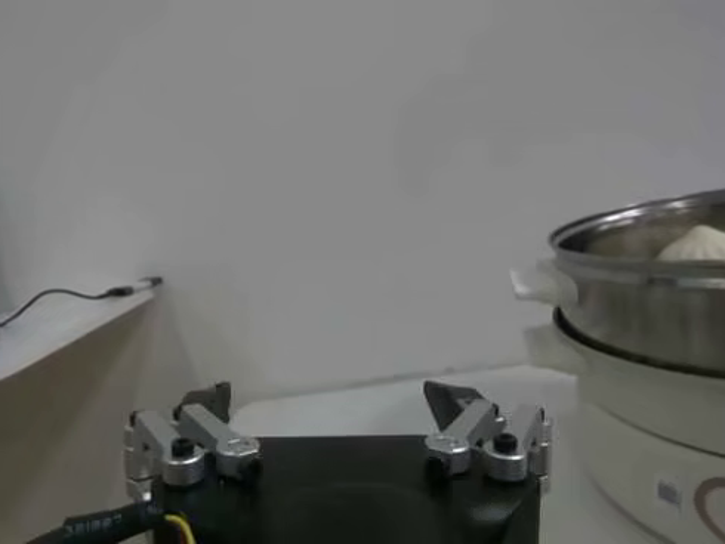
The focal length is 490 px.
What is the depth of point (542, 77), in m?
0.621
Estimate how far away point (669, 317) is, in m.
0.303
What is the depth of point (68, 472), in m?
0.853
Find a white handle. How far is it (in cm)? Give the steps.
Position in the image: (543, 286)
Endpoints: (512, 283), (574, 283)
Apparent size = 574 - 512 = 62 px
Physical size ≈ 4.7 cm
Distance = focal length × physical size / apparent size = 490 × 4.7 / 62 = 37.1 cm
